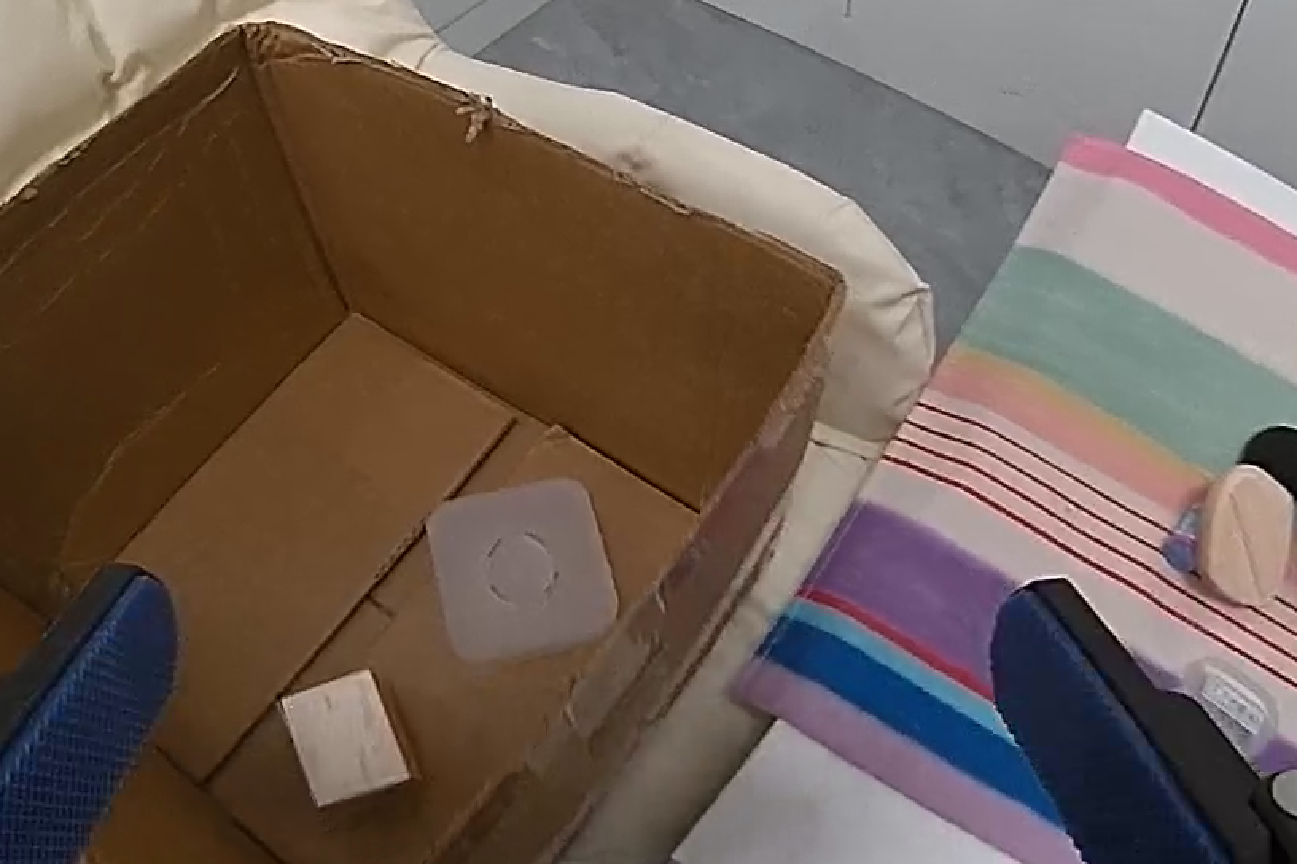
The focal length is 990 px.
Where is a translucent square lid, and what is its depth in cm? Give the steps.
Location: (524, 568)
Edges: (436, 589), (605, 553)
Size in pixels = sqrt((605 - 436)**2 + (589 - 553)**2) = 173 px
True size ~ 8.1 cm
Distance = focal length * true size / size in pixels = 990 * 8.1 / 173 = 46.4 cm
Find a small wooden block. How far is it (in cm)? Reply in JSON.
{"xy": [349, 735], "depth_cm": 37.5}
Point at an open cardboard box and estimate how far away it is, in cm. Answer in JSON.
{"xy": [64, 282], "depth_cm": 39.9}
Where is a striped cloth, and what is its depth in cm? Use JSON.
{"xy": [1130, 314], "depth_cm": 48.3}
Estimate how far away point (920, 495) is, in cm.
43.8
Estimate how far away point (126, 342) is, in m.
0.45
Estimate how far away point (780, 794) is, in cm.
36.5
